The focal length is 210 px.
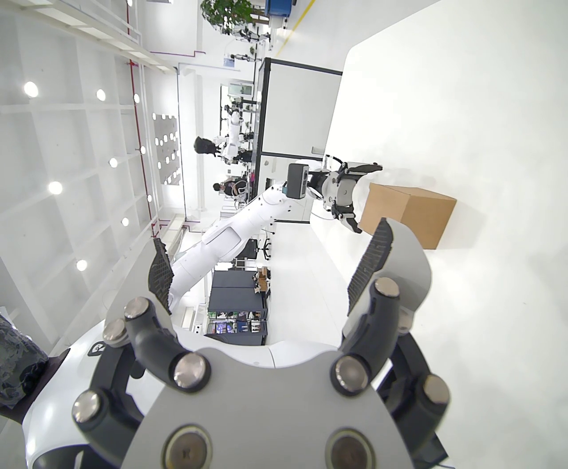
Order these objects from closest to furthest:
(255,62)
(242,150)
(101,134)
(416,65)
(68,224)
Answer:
(416,65), (242,150), (68,224), (101,134), (255,62)

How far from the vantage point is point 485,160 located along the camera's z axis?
25.3cm

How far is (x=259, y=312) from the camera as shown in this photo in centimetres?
454.8

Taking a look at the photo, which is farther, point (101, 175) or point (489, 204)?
point (101, 175)

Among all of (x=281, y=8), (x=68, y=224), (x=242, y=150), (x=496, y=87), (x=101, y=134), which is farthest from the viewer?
(x=101, y=134)

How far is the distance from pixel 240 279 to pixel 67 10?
5.87 metres

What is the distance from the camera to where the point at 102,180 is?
17.240 feet

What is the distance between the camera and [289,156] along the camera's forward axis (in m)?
1.01

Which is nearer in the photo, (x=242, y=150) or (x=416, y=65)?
(x=416, y=65)

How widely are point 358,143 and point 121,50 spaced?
23.874 feet

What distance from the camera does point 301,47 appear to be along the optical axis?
3121 millimetres

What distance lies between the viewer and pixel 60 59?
12.516 ft

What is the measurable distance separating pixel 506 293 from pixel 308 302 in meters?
2.52

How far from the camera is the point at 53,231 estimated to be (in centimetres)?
417.5

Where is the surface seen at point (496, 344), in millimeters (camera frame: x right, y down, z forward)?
(257, 146, 222)

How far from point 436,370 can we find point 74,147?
662.1 centimetres

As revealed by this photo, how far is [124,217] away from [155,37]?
5.19 metres

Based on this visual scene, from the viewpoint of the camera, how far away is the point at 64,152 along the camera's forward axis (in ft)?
13.94

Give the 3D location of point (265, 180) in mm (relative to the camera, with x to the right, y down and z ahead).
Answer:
(-69, -201, 1047)

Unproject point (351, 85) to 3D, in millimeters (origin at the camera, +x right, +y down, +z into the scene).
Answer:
(211, -398, 605)

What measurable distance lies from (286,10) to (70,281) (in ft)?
23.99

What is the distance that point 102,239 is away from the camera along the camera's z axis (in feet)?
17.80
